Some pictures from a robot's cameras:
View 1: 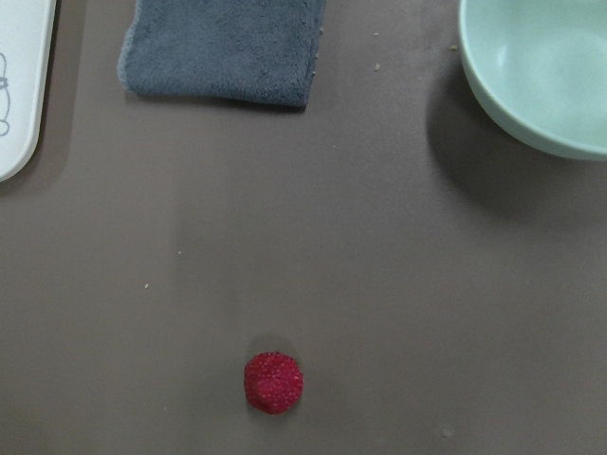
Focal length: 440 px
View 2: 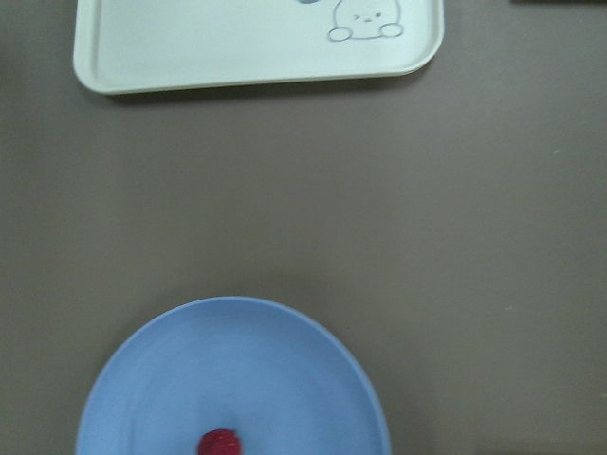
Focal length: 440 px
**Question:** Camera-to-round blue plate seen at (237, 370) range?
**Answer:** 33.0 cm

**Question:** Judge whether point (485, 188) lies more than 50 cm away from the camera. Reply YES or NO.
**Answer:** NO

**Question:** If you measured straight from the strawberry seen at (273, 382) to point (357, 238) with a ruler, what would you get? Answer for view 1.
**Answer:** 9.2 cm

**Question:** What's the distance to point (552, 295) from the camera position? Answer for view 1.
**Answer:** 23.5 cm

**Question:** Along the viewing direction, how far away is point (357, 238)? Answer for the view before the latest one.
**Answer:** 25.5 cm

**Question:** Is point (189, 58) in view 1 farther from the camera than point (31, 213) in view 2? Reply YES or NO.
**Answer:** NO

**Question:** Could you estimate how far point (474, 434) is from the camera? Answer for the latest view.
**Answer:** 30.6 cm

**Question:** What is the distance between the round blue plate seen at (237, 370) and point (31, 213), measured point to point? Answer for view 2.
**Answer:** 22.2 cm

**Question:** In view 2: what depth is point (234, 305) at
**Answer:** 31.2 cm

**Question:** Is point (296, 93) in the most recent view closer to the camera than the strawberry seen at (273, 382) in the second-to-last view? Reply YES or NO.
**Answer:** NO

